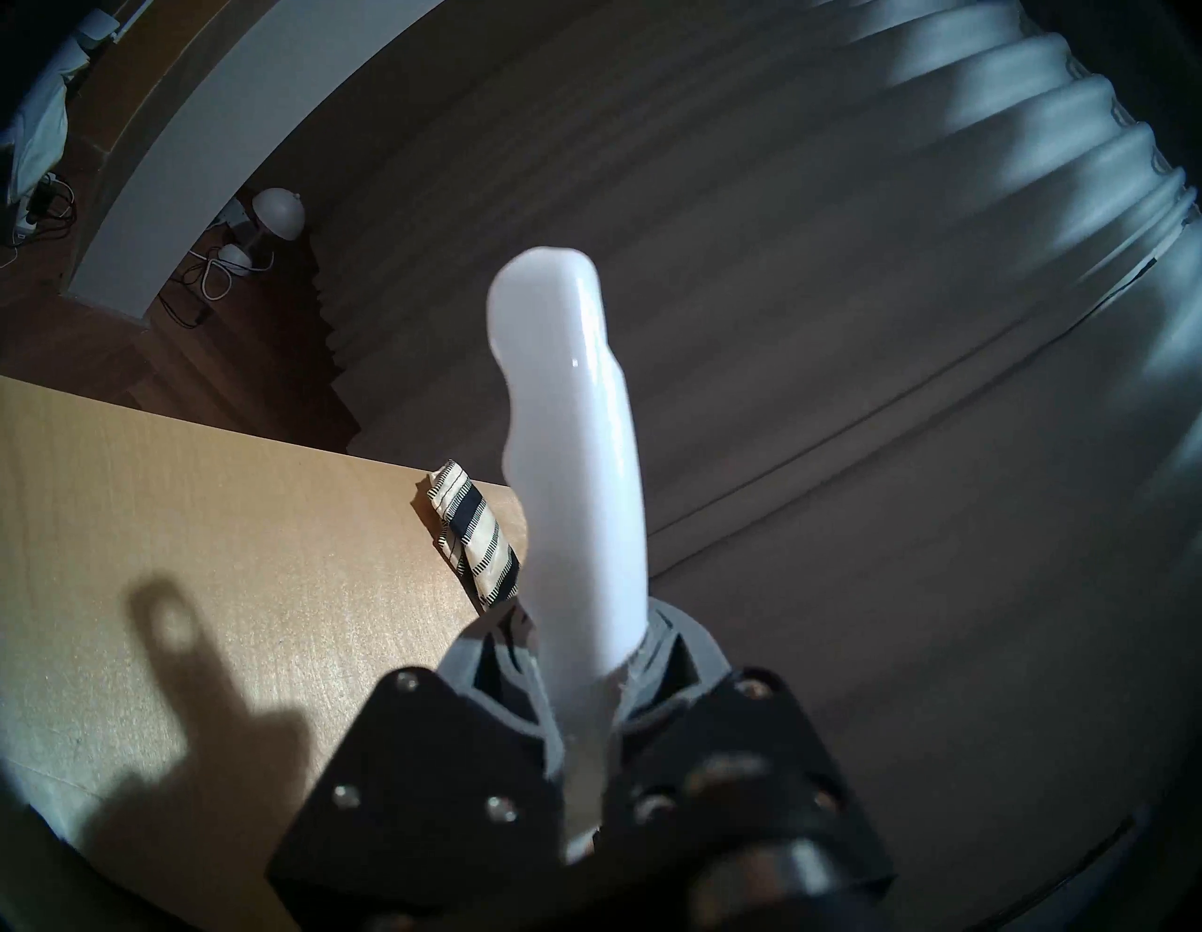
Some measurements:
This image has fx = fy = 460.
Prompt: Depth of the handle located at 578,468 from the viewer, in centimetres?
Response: Looking through the camera, the handle located at 578,468 is about 8.6 cm away.

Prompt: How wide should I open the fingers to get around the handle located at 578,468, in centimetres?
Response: The estimated width of the handle located at 578,468 is 2.5 cm.

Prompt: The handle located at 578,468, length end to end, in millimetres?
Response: Based on the photo, the length of the handle located at 578,468 is estimated at 87 mm.

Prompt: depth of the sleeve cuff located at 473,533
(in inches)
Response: The sleeve cuff located at 473,533 appears at a camera distance of 11.4 in.

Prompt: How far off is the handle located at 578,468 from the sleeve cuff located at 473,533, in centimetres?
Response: Straight-line distance, the sleeve cuff located at 473,533 to the handle located at 578,468: 22.2 cm.

